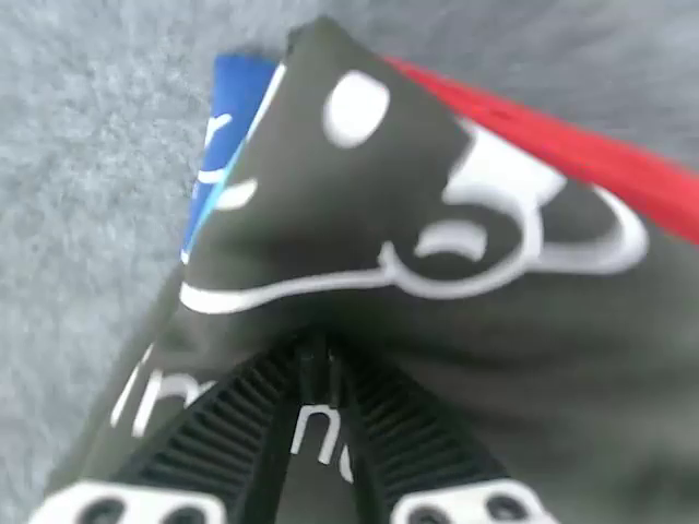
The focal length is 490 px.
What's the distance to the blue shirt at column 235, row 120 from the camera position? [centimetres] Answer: Roughly 13.8 centimetres
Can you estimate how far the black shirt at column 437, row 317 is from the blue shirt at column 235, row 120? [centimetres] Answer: Roughly 7.9 centimetres
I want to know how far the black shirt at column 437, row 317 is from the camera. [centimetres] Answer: Roughly 13.8 centimetres
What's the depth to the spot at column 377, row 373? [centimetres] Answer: Roughly 11.3 centimetres
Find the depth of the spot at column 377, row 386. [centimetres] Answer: Roughly 10.8 centimetres
